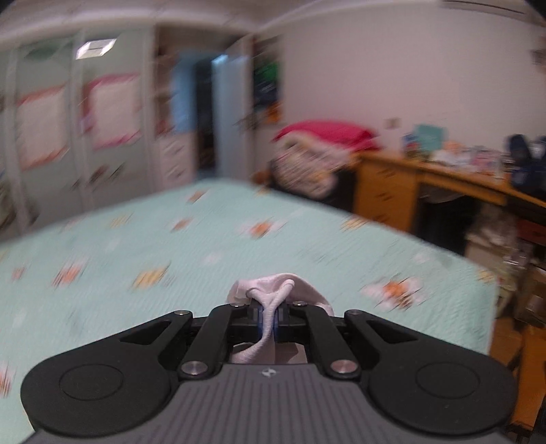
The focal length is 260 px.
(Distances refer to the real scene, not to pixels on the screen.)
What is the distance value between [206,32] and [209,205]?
2.309 m

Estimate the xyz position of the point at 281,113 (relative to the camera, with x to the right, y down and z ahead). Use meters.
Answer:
(0.142, -1.291, 2.560)

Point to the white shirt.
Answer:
(273, 297)

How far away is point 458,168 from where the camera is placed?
3.941 ft

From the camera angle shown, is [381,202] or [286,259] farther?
[381,202]

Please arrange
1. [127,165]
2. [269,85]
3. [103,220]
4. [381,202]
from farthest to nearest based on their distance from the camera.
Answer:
[269,85]
[127,165]
[381,202]
[103,220]

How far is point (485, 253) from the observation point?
1.041 m

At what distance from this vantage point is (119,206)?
1292 millimetres

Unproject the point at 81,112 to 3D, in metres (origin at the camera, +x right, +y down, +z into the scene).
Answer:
(-1.566, -1.002, 1.515)

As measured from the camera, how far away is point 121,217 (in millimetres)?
1127

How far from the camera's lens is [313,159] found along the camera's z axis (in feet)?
5.492

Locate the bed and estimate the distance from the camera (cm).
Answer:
(204, 259), 78.7 cm

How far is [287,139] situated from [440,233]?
1.263 metres

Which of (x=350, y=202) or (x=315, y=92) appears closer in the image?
(x=350, y=202)

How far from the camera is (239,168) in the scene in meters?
2.942

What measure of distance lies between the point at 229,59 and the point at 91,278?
117.25 inches

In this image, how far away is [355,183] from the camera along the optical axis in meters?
1.601

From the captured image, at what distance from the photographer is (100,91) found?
1558 mm

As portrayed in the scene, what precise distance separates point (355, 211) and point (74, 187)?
227.1cm
